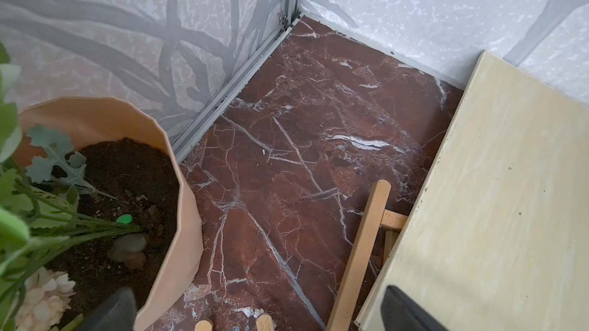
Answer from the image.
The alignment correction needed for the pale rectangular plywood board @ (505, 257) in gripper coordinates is 292 mm right and 145 mm down.
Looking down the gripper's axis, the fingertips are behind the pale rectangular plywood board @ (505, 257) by 152 mm.
